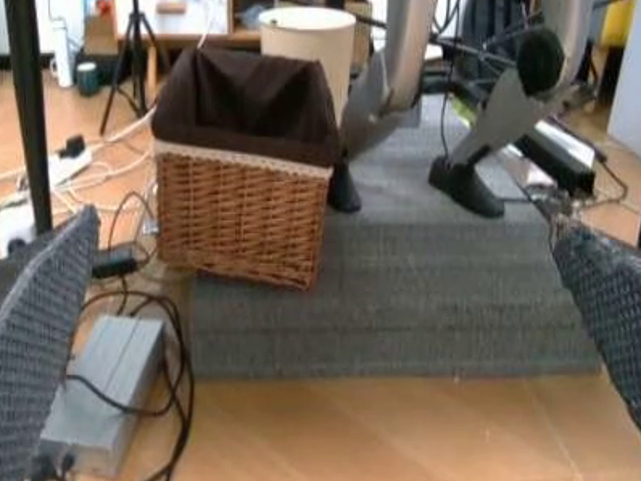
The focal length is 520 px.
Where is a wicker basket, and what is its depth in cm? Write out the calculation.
Position in the image: (242, 214)
Edges: (159, 204), (323, 228)
Size in the image = sqrt((323 - 159)**2 + (228 - 204)**2) = 166 px
True size ~ 28.9 cm
Distance = focal length * true size / size in the image = 520 * 28.9 / 166 = 90.5 cm
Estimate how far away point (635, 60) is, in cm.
173.4
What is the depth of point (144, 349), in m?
0.931
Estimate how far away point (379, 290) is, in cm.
95.1
